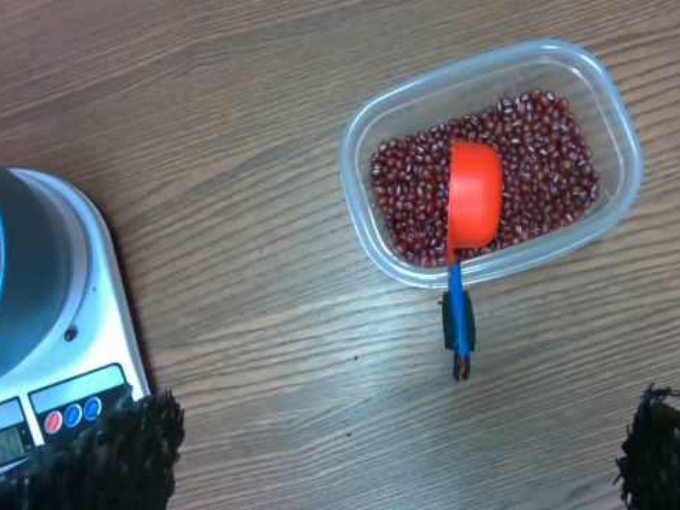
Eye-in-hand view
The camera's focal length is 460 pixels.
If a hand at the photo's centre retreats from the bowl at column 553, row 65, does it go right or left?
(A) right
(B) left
(B)
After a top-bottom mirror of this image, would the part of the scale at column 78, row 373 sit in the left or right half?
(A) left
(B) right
(A)
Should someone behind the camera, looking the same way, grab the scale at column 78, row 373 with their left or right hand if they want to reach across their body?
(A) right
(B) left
(A)
